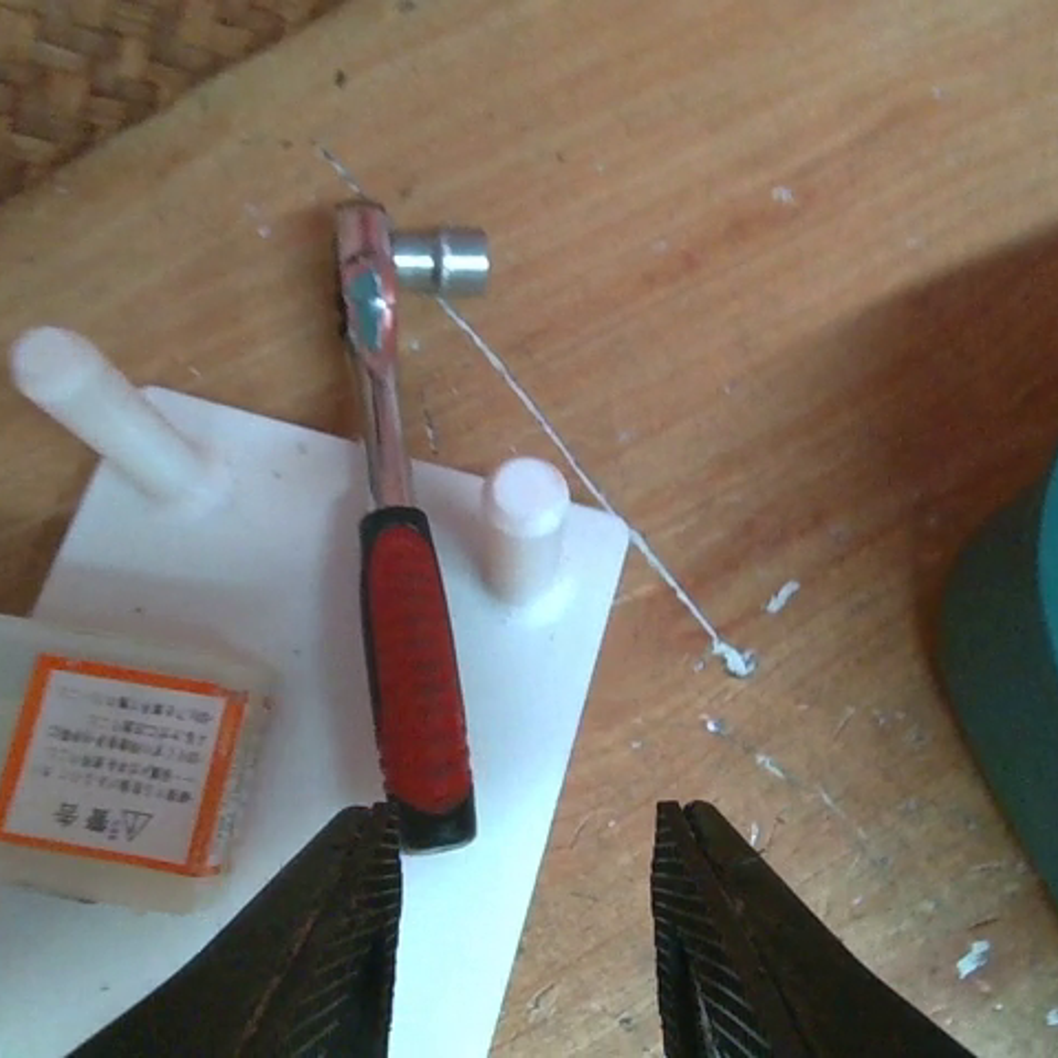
Q1. What's the overall length of the red handle near (415, 682)?
A) 6.8 inches
B) 2.6 inches
C) 11.0 inches
D) 4.2 inches
A1. B

Q2. Grasp planning: width of the red handle near (415, 682)?
A) 0.6 inches
B) 1.2 inches
C) 2.1 inches
A2. A

Q3. Measure the white peg near (62, 373) to the red handle near (415, 682), straight line.
A) 14.4 inches
B) 30.9 inches
C) 3.1 inches
D) 6.7 inches
A3. C

Q4. Estimate depth: the red handle near (415, 682).
A) 3.8 inches
B) 6.3 inches
A4. B

